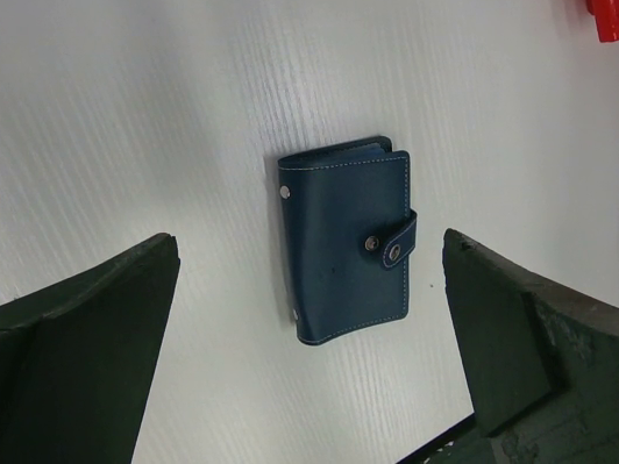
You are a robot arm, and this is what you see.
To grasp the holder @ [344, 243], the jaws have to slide right.
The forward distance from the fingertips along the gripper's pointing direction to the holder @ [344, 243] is 5 cm.
